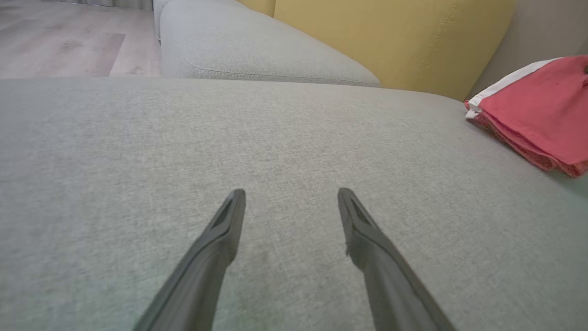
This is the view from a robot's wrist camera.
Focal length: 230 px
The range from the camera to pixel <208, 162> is 6 in.
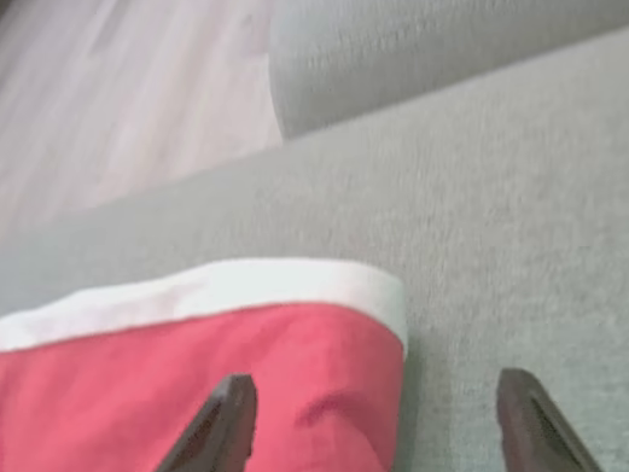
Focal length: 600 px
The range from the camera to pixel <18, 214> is 55 in.
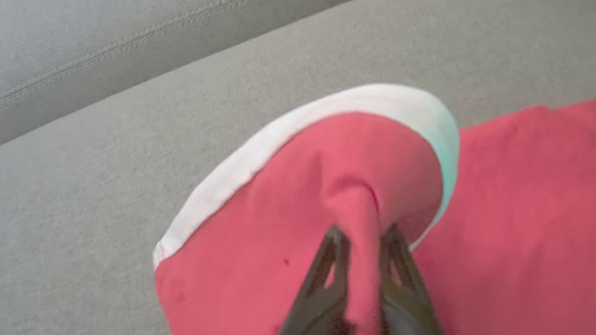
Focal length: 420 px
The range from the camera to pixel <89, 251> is 11 in.
